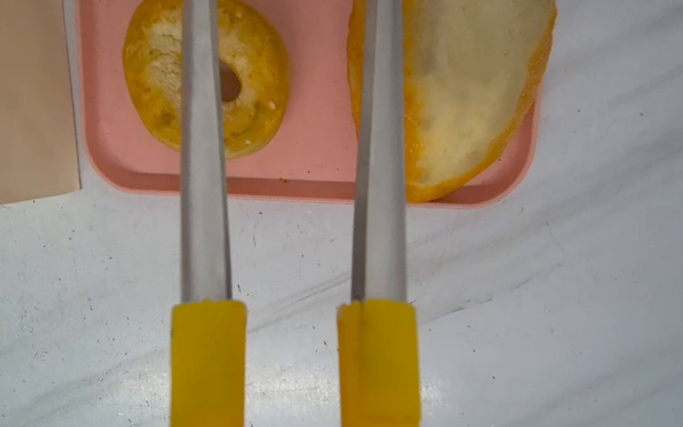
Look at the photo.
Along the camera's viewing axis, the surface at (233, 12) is 8.6 inches out.
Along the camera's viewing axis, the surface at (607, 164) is 10.3 inches out.
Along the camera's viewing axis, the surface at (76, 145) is 10.5 inches out.
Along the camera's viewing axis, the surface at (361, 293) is 2.9 inches out.
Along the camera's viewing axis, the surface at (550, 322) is 10.8 inches out.
